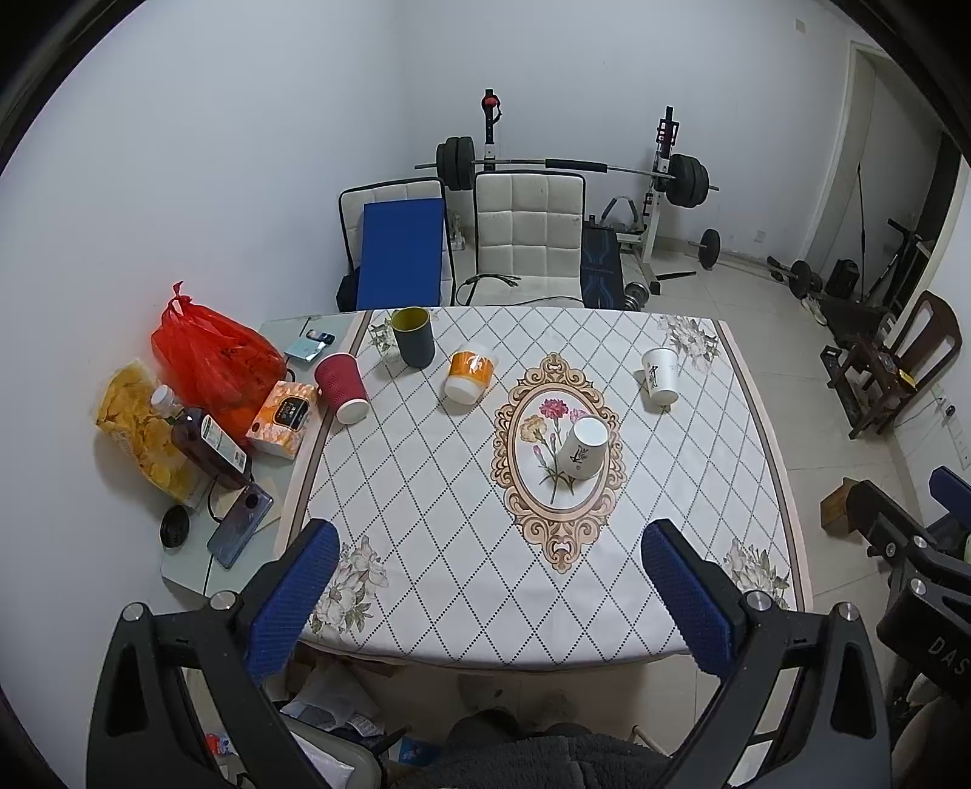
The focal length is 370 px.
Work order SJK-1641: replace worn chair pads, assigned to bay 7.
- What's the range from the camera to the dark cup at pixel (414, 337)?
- 64.7 centimetres
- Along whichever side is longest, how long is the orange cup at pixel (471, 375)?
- 10.9 centimetres
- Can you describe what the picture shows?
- A table with a patterned cloth holds several cups, with a side surface of household items on the left and chairs and weightlifting equipment behind it.
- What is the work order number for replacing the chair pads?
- SJK-1641
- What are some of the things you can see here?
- Cups, a tablecloth, a red plastic bag, a bottle, a phone, chairs and a barbell
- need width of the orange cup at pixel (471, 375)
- 7.2 centimetres
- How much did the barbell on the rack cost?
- Can't tell from the photo
